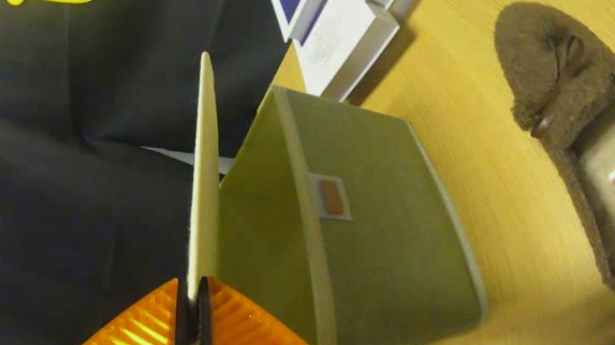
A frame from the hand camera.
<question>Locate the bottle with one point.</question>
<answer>I can't tell, because I don't see any bottle.</answer>
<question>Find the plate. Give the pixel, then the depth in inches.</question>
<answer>I don't see any plate in this image.</answer>
<question>Estimate how far from the lens the green box at (377,226) is.</question>
<answer>The green box at (377,226) sits about 10.1 in away.</answer>
